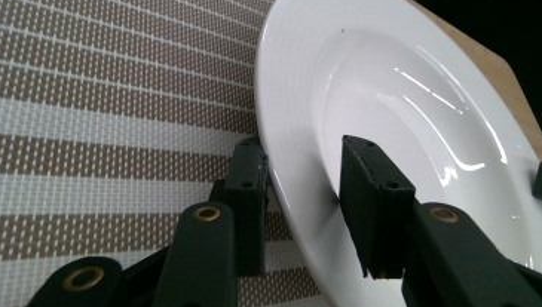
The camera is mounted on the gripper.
<question>What's the distance to point (291, 46) from the camera position?</question>
<answer>11.5 cm</answer>
<question>the camera and point (174, 45) less than 10 cm apart? Write 1 for yes and 0 for no.</question>
<answer>0</answer>
<question>What's the distance from my viewpoint to point (358, 200)?</question>
<answer>8.1 cm</answer>
<question>I want to know how far point (193, 30) is from the camera.</question>
<answer>14.2 cm</answer>
